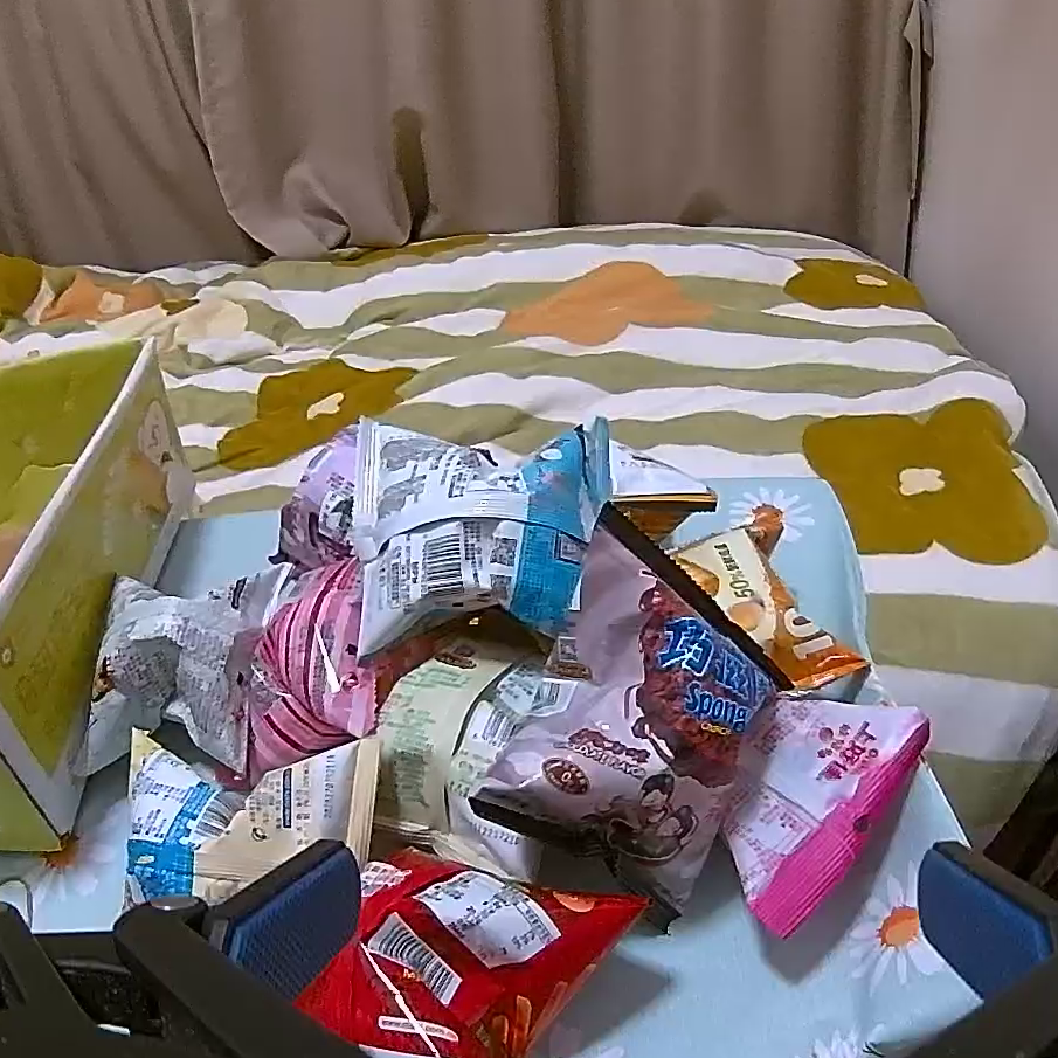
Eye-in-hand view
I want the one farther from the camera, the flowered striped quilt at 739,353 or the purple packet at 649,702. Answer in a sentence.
In terms of distance to the camera, between the flowered striped quilt and the purple packet at 649,702 the larger belongs to the flowered striped quilt.
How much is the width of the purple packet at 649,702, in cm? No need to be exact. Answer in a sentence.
A grasp on the purple packet at 649,702 requires a jaw opening of about 8 centimetres.
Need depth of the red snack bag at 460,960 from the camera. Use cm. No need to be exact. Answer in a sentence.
Measured from the camera, the red snack bag at 460,960 is 26 centimetres away.
